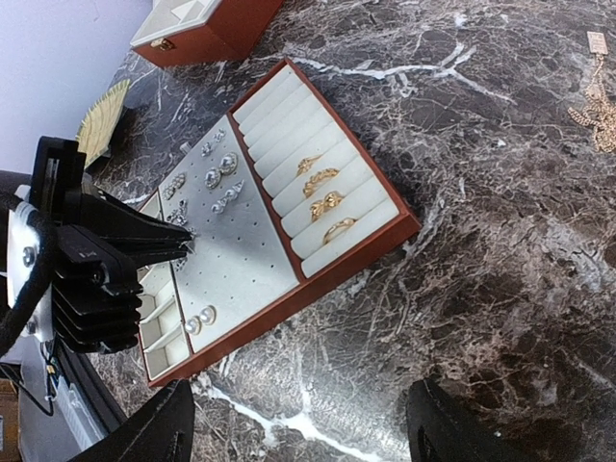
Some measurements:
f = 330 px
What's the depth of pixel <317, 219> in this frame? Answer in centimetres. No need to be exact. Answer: about 16 centimetres
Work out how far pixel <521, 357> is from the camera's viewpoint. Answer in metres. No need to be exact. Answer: about 0.11 metres
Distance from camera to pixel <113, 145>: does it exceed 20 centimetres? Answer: yes
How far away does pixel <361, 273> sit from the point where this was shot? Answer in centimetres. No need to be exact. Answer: about 17 centimetres
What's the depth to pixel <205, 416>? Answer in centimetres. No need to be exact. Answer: about 20 centimetres
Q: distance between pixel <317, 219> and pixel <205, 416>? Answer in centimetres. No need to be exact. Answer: about 16 centimetres
